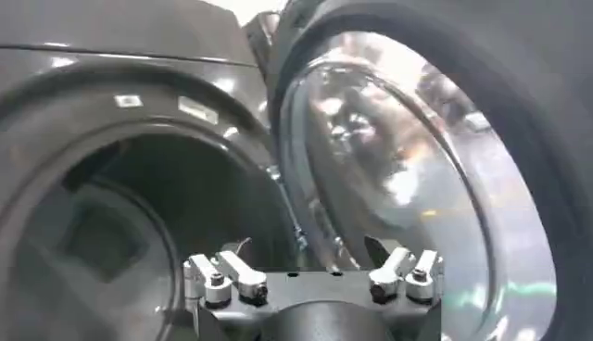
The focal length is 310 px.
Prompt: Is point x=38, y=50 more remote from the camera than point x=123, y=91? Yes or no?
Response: no

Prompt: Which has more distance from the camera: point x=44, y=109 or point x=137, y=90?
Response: point x=137, y=90

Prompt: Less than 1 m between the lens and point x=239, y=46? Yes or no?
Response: yes

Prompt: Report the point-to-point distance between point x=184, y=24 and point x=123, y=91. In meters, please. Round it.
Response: 0.19

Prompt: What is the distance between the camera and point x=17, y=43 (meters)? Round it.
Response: 0.32

